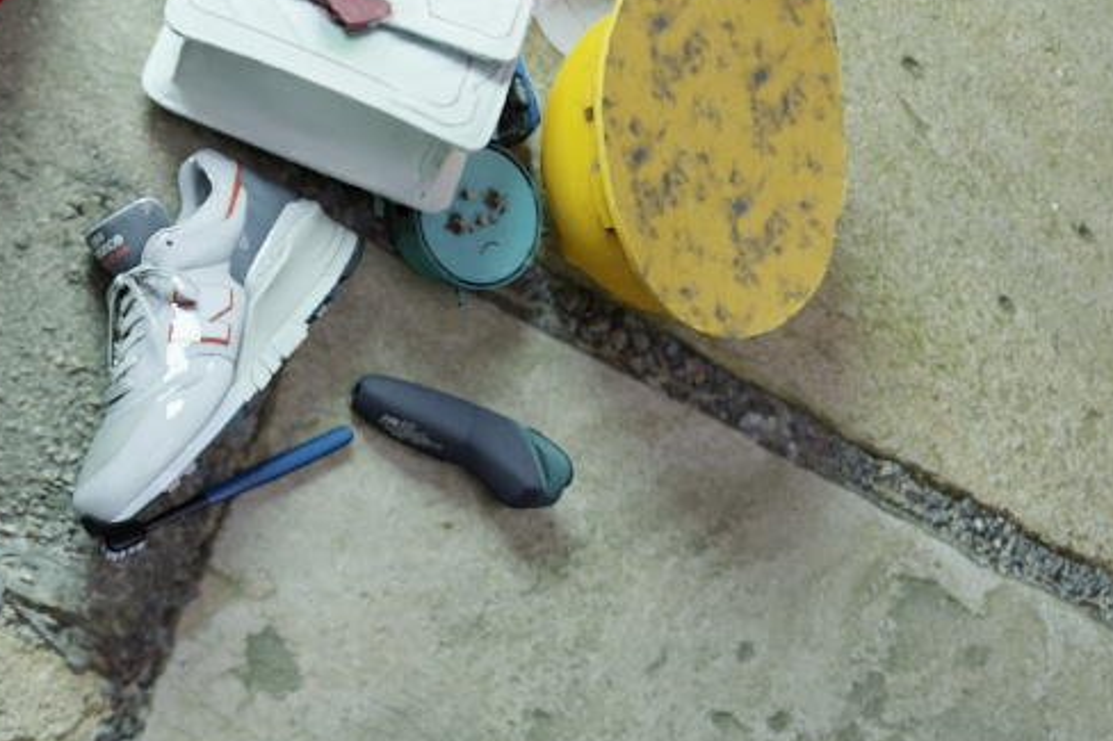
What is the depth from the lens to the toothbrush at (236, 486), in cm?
117.6
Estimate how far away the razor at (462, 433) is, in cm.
123.7
